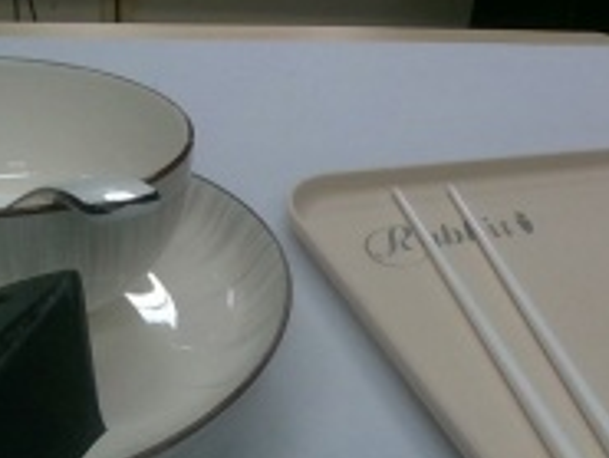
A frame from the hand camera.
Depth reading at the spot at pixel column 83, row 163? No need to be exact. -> About 10 in.
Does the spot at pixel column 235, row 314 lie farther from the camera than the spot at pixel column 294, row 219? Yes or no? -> no
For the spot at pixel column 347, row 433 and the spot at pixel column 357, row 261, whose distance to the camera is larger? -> The spot at pixel column 357, row 261, I'd say.
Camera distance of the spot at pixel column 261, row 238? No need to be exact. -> Its depth is about 10 in.
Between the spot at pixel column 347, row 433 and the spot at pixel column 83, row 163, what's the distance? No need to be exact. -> Roughly 5 in.
